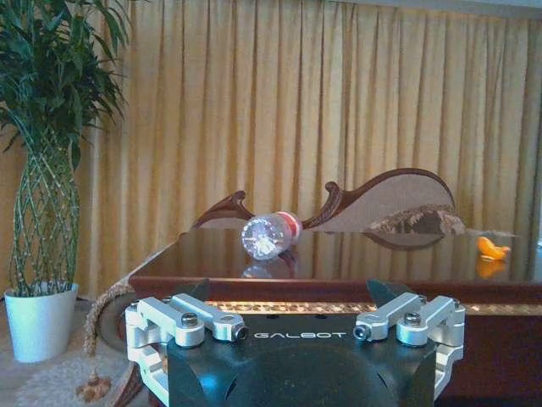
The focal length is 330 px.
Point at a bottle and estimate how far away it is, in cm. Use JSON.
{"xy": [269, 235], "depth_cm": 47.2}
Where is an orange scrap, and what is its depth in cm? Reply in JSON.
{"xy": [491, 248], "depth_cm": 55.1}
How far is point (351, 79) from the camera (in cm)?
254.2
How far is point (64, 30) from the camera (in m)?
1.791
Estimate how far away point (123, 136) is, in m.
2.394
